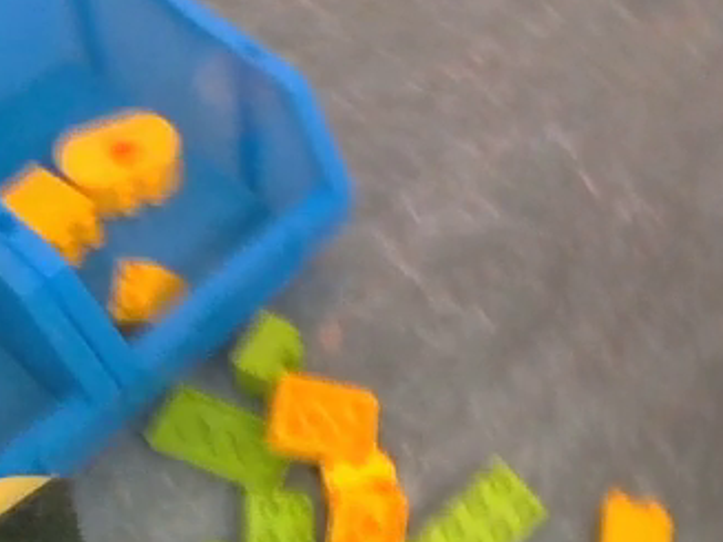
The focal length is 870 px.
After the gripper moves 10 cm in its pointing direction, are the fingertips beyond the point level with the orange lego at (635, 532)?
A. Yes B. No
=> B. No
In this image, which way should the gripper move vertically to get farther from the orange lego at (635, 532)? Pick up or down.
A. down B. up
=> B. up
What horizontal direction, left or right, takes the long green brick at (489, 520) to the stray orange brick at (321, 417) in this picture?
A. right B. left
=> B. left
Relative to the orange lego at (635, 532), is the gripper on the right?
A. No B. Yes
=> A. No
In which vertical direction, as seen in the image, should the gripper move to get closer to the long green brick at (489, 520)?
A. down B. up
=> A. down
